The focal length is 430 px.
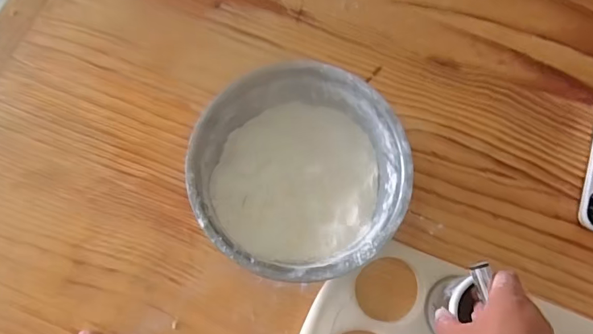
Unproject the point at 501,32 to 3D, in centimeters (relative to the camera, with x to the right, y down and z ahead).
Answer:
(26.9, -17.6, 55.9)

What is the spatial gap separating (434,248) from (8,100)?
1.713ft

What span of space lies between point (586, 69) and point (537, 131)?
11.3 centimetres

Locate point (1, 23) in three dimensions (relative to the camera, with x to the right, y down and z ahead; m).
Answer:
(-0.352, -0.171, 0.509)

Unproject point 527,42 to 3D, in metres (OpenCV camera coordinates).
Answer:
(0.303, -0.163, 0.559)

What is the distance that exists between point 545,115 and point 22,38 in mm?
650

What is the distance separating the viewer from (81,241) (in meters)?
0.463

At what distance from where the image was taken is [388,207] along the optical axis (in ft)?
1.422

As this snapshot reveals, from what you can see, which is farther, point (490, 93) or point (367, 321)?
point (490, 93)

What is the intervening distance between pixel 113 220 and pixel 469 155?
427 mm

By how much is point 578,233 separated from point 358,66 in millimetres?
329

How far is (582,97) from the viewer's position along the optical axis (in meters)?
0.535

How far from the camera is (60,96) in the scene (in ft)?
1.649

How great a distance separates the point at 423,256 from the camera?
479 mm

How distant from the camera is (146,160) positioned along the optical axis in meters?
0.500

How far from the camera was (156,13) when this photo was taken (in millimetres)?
539

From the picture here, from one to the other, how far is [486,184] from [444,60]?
0.166m

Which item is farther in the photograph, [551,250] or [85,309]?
[551,250]

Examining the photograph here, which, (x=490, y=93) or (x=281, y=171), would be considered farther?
(x=490, y=93)

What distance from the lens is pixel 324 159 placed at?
1.607 feet

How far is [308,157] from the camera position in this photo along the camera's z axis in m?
0.492
